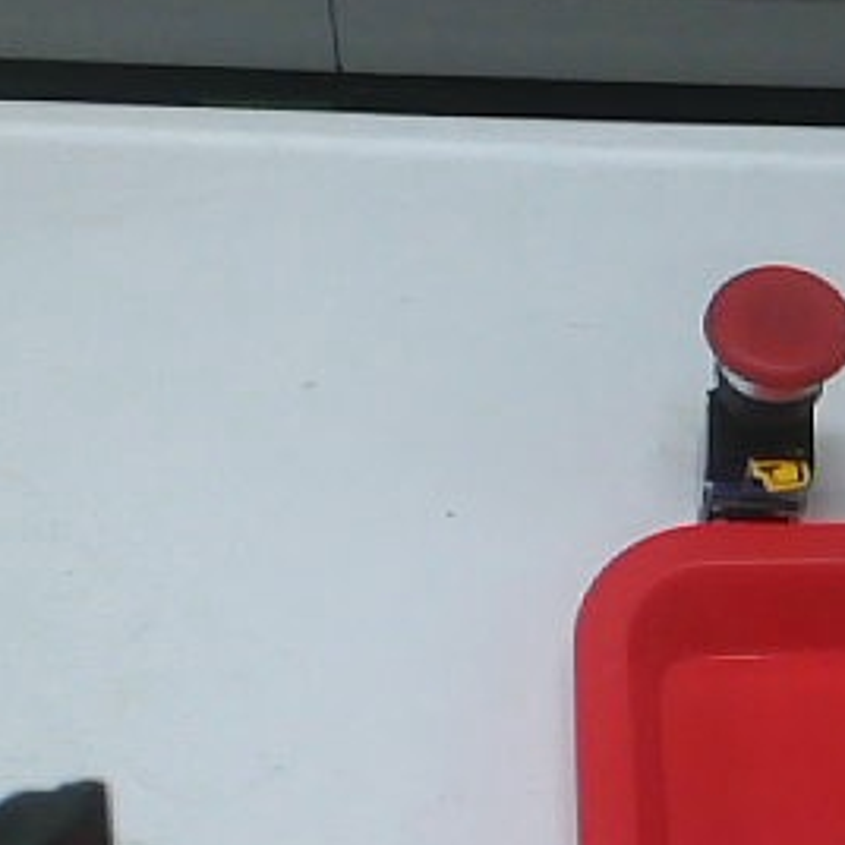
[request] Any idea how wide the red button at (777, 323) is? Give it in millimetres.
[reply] Maybe 38 millimetres.
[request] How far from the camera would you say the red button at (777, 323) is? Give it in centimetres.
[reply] The depth is 39.4 centimetres.
